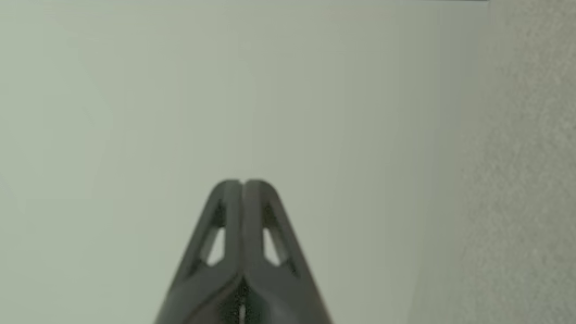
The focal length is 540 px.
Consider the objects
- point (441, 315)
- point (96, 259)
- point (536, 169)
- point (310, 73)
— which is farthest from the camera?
point (96, 259)

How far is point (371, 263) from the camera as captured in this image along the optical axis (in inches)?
35.93

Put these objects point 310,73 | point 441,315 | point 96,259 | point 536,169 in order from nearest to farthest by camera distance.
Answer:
point 536,169, point 441,315, point 310,73, point 96,259

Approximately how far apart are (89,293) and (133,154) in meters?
0.324

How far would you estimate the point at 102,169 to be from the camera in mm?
806

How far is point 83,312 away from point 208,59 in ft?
1.884

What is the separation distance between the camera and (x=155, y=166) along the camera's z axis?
0.804 m

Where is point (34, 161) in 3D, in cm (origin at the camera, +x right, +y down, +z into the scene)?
(-39.5, -0.2, 79.5)

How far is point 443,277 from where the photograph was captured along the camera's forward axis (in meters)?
0.420

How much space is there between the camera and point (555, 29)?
0.264 meters

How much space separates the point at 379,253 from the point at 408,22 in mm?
393

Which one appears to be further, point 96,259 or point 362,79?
point 96,259

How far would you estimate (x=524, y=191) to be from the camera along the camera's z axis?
29.0 centimetres

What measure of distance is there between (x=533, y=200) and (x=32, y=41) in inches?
25.75

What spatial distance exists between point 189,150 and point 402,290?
1.482 feet

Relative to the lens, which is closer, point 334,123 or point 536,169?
point 536,169

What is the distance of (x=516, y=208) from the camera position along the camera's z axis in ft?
0.974

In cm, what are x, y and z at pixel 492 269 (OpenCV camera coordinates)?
(12.2, 6.4, 32.5)

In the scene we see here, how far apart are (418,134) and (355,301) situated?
355mm

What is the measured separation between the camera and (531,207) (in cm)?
28.0

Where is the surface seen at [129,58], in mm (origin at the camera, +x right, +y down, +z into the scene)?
(-217, -143, 711)

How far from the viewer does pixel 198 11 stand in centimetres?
67.8
